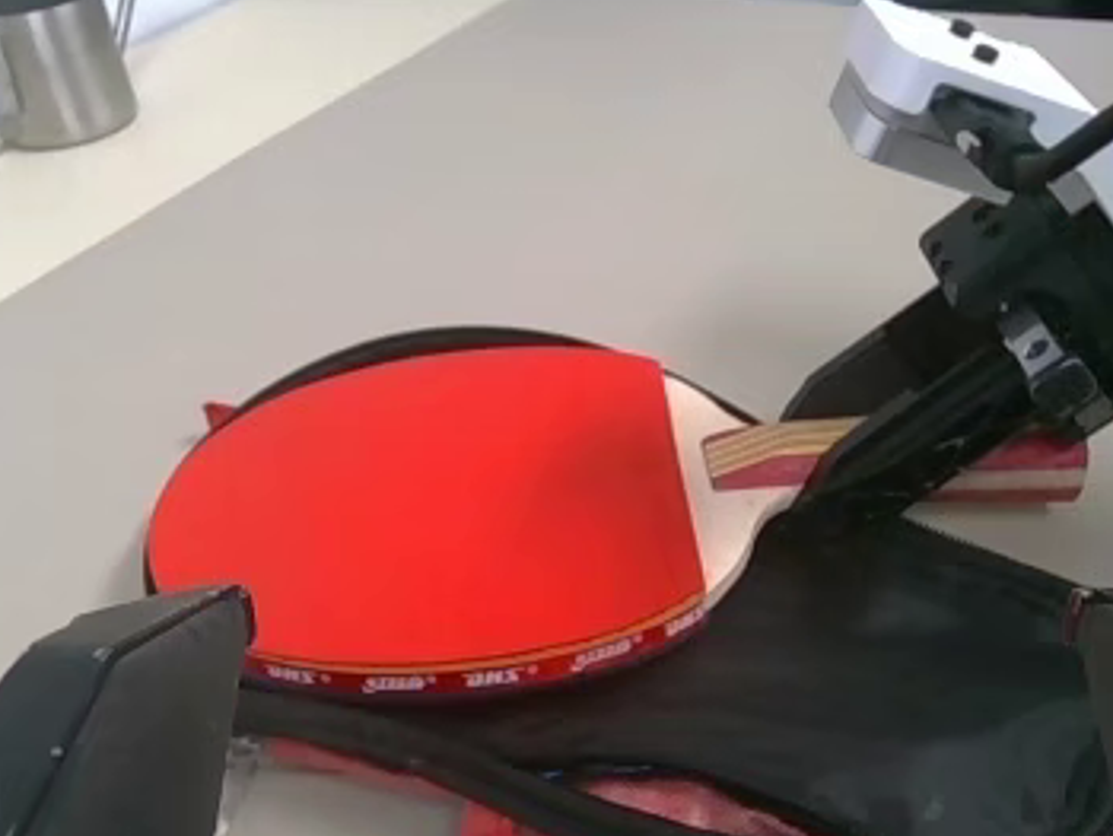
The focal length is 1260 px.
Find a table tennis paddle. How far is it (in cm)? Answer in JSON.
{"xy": [510, 516], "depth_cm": 32.7}
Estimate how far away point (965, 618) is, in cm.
29.4
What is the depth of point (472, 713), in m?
0.284
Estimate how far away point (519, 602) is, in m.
0.298
